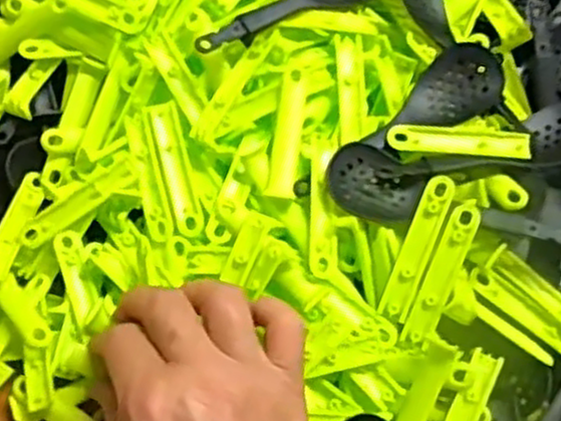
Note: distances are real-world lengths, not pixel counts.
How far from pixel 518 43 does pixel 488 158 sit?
82 millimetres

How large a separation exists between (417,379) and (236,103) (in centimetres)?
17.5

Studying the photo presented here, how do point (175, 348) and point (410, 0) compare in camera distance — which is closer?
point (175, 348)

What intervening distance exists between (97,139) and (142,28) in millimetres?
67

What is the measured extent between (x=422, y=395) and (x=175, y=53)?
0.229 m

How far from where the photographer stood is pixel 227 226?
0.407 meters

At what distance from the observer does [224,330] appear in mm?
351

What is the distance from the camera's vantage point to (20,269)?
431 millimetres

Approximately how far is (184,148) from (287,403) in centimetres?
15.4

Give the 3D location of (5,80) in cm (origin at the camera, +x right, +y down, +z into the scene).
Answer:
(-16.0, -7.5, 46.1)

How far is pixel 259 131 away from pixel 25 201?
13.9cm

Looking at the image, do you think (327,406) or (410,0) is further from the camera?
(410,0)

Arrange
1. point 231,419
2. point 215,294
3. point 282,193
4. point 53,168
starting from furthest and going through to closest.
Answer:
point 53,168 → point 282,193 → point 215,294 → point 231,419

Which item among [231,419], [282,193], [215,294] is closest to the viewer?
[231,419]

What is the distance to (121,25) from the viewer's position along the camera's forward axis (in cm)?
44.2

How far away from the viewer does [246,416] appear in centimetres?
33.2

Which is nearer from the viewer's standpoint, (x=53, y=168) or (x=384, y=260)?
(x=384, y=260)

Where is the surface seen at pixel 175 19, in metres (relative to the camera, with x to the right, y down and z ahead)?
(-0.060, -0.107, 0.449)

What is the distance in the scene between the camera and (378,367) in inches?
15.10

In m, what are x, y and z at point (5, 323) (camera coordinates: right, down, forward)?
(-0.149, 0.061, 0.417)

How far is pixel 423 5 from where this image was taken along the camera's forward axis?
0.454m

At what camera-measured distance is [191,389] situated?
32.8 cm

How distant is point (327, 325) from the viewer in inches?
15.17
